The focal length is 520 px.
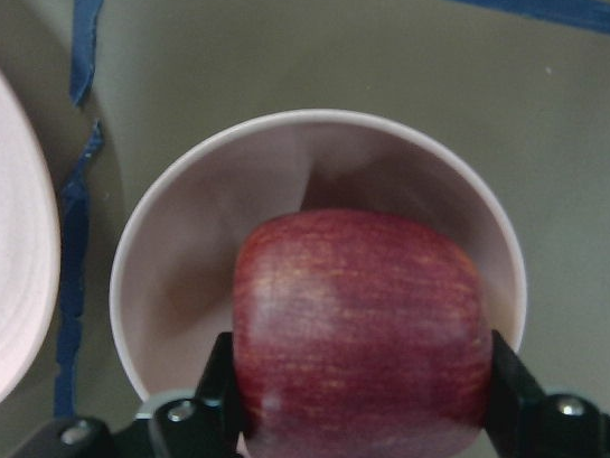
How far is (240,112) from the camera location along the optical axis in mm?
187

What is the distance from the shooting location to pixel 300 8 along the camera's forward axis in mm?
176

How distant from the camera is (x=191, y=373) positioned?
18.3 cm

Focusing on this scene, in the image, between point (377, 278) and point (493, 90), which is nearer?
point (377, 278)

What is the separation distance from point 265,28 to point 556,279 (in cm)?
14.6

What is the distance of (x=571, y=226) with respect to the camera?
0.20 metres

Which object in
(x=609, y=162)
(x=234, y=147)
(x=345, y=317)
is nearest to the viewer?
(x=345, y=317)

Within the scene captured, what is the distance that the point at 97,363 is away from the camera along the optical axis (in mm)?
220

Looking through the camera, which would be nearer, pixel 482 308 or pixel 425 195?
pixel 482 308

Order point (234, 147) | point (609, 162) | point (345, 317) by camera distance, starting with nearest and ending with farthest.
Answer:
point (345, 317), point (234, 147), point (609, 162)

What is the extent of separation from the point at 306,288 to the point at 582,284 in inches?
5.29

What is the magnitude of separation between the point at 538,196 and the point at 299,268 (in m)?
0.11

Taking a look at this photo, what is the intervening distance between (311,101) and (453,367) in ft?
0.34

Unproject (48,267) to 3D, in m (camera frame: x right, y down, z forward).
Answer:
(-0.086, 0.013, 0.178)

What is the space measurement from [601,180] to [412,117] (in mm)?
76

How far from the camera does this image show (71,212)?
0.655 ft

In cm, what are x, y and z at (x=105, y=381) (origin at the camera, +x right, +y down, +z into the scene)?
(-8.4, 6.4, 22.3)

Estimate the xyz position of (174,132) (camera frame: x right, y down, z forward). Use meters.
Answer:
(-0.047, -0.035, 0.190)

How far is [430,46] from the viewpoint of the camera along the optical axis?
0.18 metres

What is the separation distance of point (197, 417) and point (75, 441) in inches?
0.88

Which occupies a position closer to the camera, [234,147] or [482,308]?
[482,308]

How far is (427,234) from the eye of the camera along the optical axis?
0.14m

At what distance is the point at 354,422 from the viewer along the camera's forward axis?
12.4 centimetres
